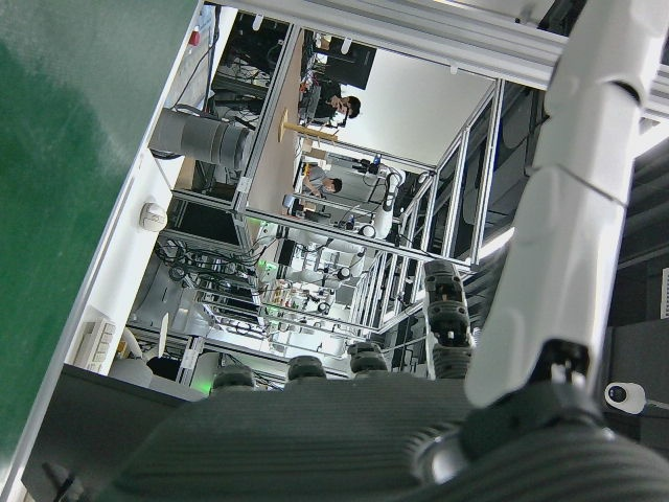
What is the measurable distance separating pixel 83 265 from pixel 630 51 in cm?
23.0

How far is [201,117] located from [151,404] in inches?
21.40

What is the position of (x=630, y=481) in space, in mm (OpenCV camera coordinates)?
(52, 40, 85)

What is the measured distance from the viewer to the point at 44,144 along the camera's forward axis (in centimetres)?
18.2

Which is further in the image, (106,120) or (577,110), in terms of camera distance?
(106,120)

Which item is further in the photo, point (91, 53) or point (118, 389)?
point (118, 389)

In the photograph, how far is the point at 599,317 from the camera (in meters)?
0.094

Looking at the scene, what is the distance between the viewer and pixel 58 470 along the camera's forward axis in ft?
1.795

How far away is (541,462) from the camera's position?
83mm

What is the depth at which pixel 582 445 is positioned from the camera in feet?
0.273

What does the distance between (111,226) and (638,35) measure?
242 millimetres

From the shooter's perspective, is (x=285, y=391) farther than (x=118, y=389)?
No

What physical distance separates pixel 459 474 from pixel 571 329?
0.035 m

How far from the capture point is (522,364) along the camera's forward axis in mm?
95

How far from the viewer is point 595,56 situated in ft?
0.352

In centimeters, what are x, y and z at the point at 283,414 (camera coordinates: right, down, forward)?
(-1.2, 3.5, 10.7)

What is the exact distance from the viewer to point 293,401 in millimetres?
113

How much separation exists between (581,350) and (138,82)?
0.238m

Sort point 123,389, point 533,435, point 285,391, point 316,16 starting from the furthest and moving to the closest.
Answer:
1. point 316,16
2. point 123,389
3. point 285,391
4. point 533,435

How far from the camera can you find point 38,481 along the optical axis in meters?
0.578

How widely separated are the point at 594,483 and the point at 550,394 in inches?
0.62

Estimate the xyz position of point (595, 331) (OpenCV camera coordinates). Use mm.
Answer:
(50, 15, 93)

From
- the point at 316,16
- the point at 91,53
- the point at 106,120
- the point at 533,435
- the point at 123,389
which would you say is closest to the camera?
the point at 533,435
